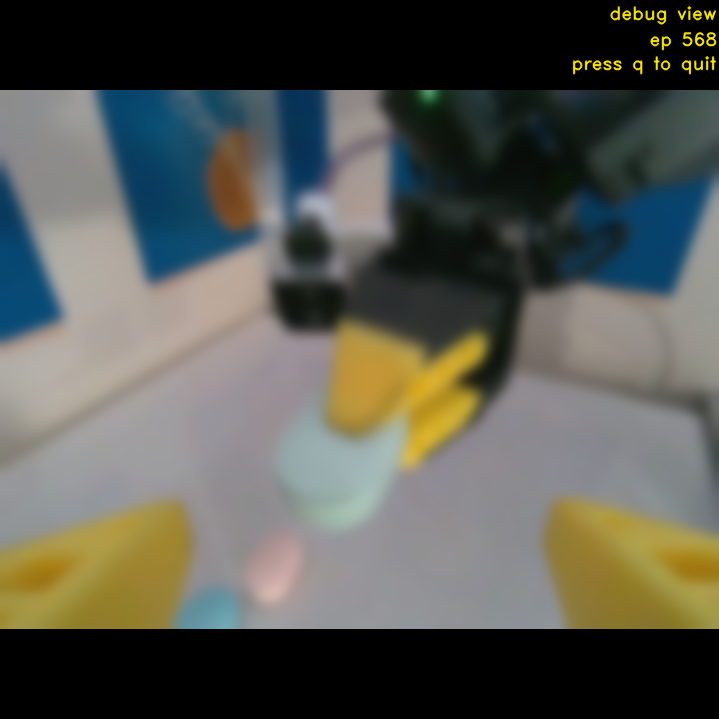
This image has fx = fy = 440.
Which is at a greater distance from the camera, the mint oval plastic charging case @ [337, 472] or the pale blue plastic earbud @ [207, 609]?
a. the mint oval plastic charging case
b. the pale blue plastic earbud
b
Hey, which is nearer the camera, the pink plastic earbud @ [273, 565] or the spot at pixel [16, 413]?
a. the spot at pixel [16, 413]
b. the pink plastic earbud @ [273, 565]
b
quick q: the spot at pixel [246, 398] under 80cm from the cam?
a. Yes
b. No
a
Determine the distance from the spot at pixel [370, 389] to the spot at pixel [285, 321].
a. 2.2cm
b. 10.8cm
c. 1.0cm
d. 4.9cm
b
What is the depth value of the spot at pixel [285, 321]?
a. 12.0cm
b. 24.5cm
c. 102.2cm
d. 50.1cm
b
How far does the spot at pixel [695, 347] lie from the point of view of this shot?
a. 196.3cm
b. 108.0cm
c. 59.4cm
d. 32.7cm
c
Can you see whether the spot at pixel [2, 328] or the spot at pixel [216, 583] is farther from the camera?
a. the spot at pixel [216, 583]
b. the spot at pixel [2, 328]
b
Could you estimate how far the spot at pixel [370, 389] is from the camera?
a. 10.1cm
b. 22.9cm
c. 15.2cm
c
